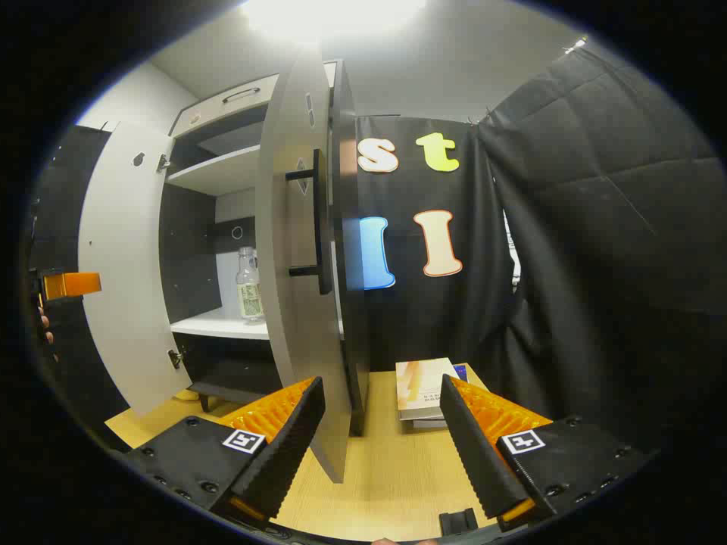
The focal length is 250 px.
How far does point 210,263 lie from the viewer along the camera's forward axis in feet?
2.291

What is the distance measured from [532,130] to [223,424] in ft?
3.461

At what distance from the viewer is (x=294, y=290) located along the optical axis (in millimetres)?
210

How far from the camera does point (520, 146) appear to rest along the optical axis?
65.2 cm

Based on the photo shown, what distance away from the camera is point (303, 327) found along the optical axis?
0.226 meters

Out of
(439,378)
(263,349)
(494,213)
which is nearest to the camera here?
(439,378)

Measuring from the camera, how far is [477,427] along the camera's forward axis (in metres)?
0.074

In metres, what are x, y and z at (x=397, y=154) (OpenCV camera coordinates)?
(0.145, -0.613, 0.959)

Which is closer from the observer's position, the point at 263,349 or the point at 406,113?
the point at 263,349

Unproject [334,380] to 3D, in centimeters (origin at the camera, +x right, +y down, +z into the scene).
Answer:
(-4.7, 18.5, 32.8)

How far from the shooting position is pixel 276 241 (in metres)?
0.177

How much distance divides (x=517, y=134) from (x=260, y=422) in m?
1.111

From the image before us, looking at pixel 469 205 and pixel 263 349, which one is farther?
pixel 469 205

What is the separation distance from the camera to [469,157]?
0.964m

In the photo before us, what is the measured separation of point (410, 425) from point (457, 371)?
227mm

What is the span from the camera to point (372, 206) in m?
0.923

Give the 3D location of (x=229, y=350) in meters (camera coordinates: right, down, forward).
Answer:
(-0.454, 0.290, 0.674)

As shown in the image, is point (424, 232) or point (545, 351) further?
point (424, 232)

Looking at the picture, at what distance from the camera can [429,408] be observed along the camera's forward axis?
1.438 ft

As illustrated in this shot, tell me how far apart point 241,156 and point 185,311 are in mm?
560

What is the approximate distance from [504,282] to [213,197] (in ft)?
3.971

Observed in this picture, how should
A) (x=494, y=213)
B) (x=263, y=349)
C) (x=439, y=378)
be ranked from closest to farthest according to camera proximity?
(x=439, y=378) < (x=263, y=349) < (x=494, y=213)

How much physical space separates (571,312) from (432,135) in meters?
1.073
